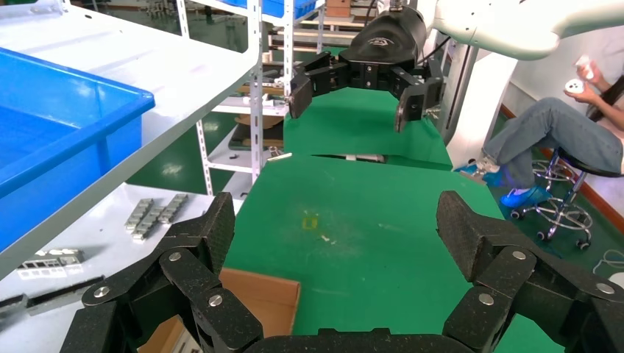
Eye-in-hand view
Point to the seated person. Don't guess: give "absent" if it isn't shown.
[558, 132]
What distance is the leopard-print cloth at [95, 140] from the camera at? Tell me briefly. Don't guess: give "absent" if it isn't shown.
absent
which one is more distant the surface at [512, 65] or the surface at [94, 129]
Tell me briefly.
The surface at [512, 65] is further away.
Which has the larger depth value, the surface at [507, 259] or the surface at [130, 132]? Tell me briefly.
The surface at [130, 132] is further away.
